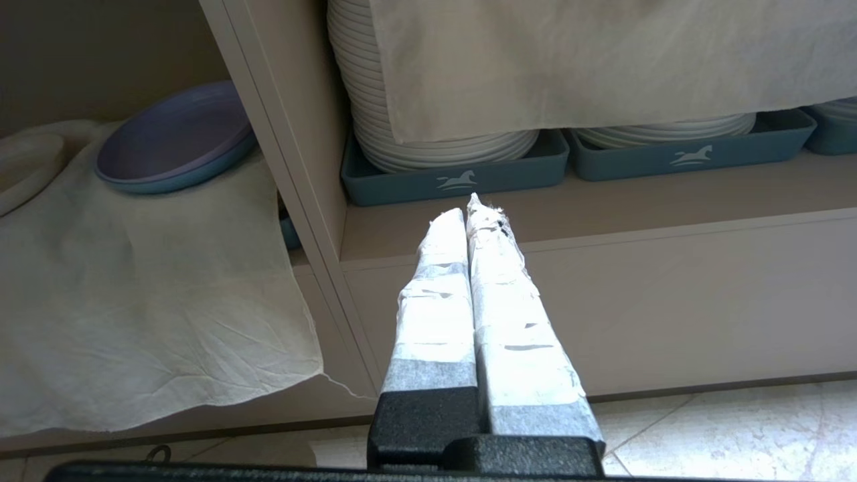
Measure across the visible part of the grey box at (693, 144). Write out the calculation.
True size ≈ 26.4 cm
Endpoints: (570, 156), (809, 134)
Size in pixels = √((809 − 570)² + (156 − 134)²) = 240 px
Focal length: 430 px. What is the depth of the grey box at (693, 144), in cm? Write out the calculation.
Depth = focal length × true size ÷ size in pixels = 430 × 26.4 ÷ 240 = 47.3 cm
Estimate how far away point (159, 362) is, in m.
0.468
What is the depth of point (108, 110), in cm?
68.0
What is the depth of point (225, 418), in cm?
68.8
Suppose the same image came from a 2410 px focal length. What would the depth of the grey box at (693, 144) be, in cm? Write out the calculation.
Depth = focal length × true size ÷ size in pixels = 2410 × 26.4 ÷ 240 = 265.1 cm
